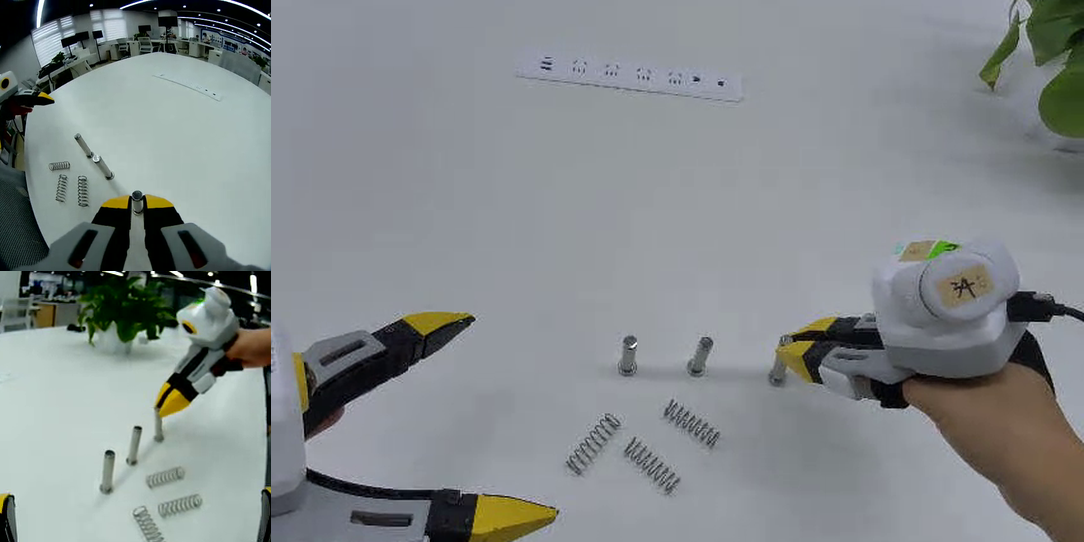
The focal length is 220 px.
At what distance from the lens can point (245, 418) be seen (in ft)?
1.583

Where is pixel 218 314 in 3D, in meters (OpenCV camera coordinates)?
(0.113, -0.125, 0.266)

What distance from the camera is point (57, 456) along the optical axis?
0.287 meters

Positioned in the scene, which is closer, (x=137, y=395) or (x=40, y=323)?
(x=137, y=395)

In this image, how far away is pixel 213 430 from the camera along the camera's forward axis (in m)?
0.414

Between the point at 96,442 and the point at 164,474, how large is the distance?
115mm

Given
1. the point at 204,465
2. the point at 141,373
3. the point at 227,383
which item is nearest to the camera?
the point at 204,465

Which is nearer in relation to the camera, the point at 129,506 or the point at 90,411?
the point at 129,506

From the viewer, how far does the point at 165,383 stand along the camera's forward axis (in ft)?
1.149

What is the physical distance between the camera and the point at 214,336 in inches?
11.03

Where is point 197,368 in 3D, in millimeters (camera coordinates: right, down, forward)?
(91, -55, 308)

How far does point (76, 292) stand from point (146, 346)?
18.677 ft

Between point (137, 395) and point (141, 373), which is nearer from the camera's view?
point (137, 395)

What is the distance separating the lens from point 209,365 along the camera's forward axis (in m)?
0.295

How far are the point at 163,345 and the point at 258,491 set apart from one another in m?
0.944

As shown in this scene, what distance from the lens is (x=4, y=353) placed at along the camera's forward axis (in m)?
0.654

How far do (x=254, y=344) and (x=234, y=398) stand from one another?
13.28 inches

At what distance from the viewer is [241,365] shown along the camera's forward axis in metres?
0.308

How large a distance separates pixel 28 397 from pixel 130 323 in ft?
1.473

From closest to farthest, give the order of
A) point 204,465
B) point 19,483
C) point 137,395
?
1. point 19,483
2. point 204,465
3. point 137,395

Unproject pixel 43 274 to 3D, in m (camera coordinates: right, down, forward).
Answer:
(-2.623, -3.710, 4.991)

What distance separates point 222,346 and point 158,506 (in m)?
0.236

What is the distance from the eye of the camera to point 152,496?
25.2cm
